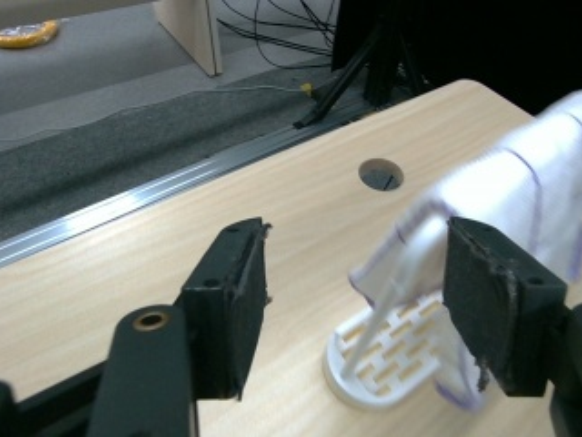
Which one is farther, camera-wise: the point at column 177, row 332 or the point at column 159, row 132? Tell me briefly. The point at column 159, row 132, by depth.
Which one is farther, camera-wise: the point at column 297, row 124 or the point at column 522, row 201? Tell me briefly. The point at column 297, row 124, by depth.
Which one is farther, camera-wise: the point at column 31, row 30 or the point at column 24, row 155? Tell me briefly. The point at column 31, row 30, by depth.
